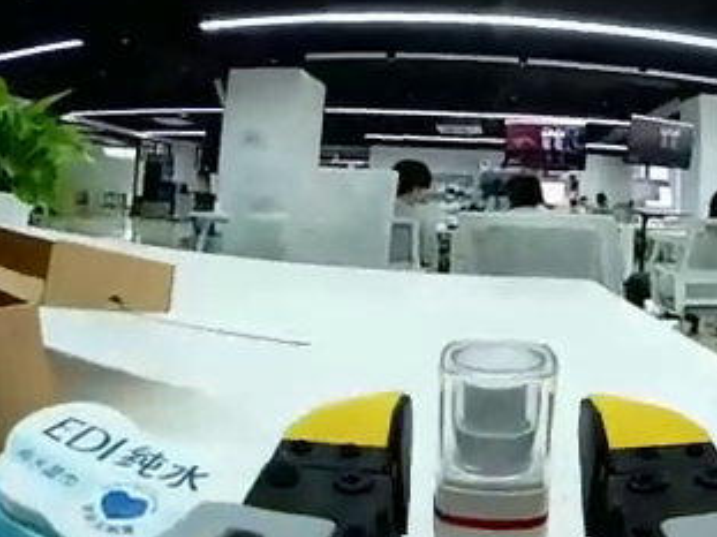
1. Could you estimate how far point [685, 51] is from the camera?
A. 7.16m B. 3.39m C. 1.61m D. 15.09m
B. 3.39m
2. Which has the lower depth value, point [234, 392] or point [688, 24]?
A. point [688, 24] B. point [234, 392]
B. point [234, 392]
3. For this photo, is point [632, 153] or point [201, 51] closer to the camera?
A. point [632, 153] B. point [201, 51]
A. point [632, 153]
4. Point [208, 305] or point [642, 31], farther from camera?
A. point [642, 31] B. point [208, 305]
A. point [642, 31]
